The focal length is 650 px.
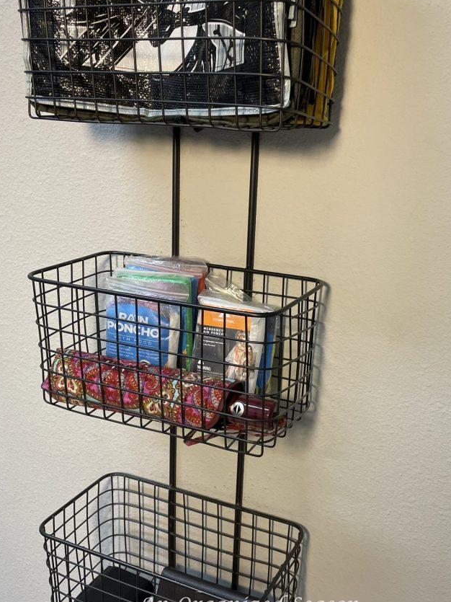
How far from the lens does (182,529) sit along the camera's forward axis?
117cm

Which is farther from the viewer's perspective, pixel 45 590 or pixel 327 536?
pixel 45 590

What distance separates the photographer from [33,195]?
46.0 inches

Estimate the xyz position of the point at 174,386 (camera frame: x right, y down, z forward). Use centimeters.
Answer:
(-7, 11, 87)

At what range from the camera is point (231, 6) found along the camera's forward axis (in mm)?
753

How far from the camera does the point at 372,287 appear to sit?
92cm

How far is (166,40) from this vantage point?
2.62 ft

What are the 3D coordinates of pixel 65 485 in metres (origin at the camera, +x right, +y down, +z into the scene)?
(-0.32, 0.37, 1.30)

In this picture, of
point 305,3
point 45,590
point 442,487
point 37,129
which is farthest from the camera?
point 45,590

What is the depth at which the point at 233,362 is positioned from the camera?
2.81ft

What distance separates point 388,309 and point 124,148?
0.50 m

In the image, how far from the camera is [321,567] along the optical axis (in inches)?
41.6

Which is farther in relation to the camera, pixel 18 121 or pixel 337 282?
pixel 18 121

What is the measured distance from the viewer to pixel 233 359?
85 centimetres

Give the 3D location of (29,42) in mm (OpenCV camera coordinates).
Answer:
(-261, -344, 884)

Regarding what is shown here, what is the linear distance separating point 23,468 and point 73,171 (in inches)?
24.6

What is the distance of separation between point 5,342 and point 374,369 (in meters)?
0.73

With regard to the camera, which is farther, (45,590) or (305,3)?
(45,590)

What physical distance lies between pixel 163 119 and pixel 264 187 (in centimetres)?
19

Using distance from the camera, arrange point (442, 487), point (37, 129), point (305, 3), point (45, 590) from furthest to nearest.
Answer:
point (45, 590) → point (37, 129) → point (442, 487) → point (305, 3)

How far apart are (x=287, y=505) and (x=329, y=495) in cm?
8

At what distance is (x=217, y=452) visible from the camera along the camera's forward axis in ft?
3.64

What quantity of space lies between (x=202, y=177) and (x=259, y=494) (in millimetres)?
529
